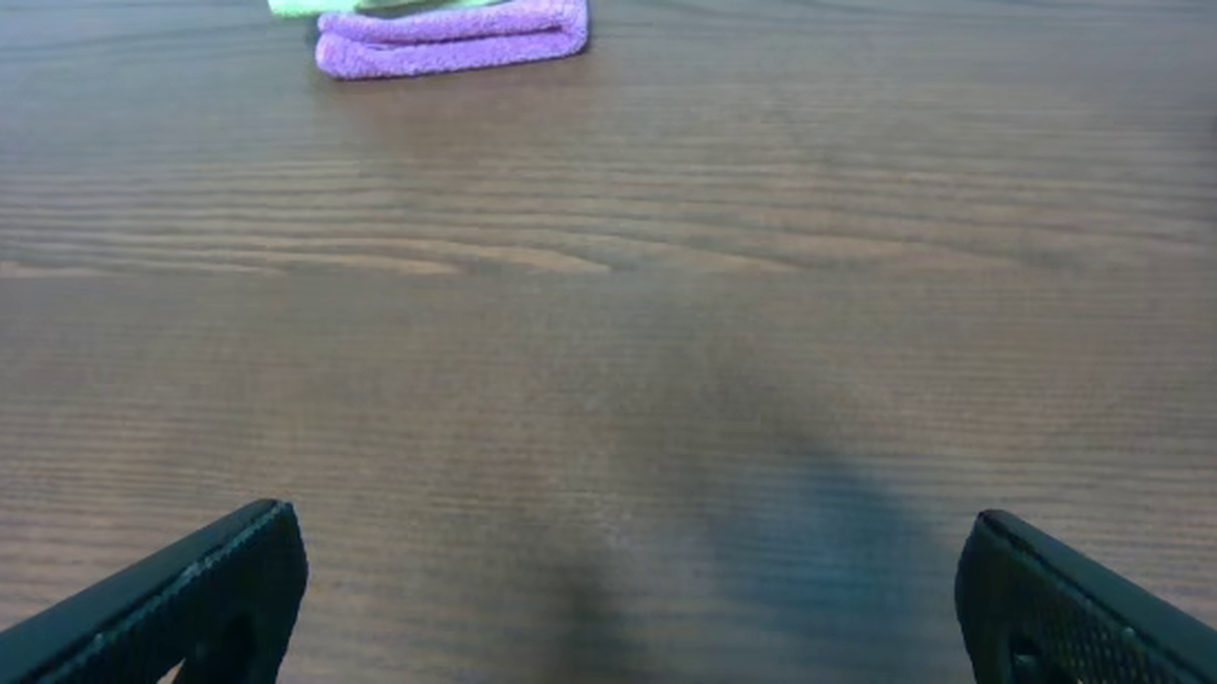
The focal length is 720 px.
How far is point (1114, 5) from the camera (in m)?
0.41
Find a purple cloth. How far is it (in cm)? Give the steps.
Position in the image: (528, 29)
Opposite edges: (318, 64), (584, 3)
Size in the image = √((584 − 318)² + (64 − 3)²) = 273 px
True size ≈ 15.4 cm
Depth = focal length × true size ÷ size in the image = 720 × 15.4 ÷ 273 = 40.6 cm
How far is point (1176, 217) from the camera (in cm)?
28.6
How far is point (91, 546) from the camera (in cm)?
21.8
